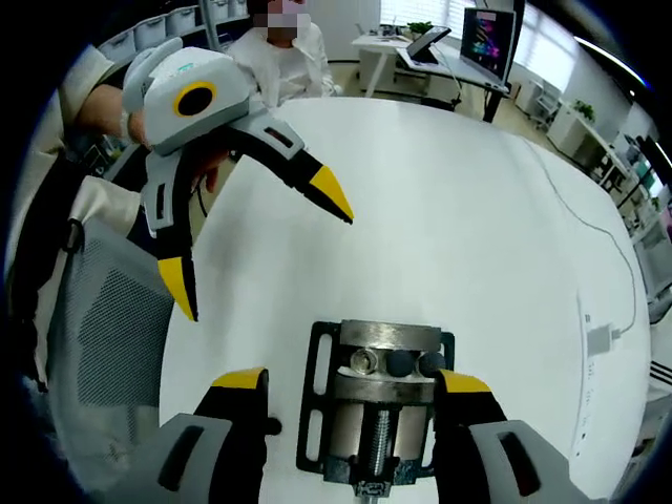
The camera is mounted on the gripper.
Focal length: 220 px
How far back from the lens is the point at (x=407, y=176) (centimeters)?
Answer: 28.9
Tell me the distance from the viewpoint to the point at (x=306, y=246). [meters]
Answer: 0.243
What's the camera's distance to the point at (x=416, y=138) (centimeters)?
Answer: 33.5
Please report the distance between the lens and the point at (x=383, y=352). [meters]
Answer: 0.150
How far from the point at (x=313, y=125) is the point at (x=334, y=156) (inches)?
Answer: 4.7
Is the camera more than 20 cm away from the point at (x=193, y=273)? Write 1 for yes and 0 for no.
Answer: 0
